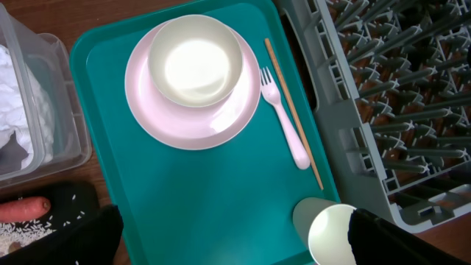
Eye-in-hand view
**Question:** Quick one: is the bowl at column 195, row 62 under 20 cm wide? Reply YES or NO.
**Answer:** YES

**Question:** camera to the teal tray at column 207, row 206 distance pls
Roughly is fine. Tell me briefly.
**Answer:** Approximately 34 cm.

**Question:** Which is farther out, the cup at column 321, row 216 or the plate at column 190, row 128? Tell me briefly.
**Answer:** The plate is more distant.

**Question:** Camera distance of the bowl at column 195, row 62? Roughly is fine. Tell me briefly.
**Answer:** 34 cm.

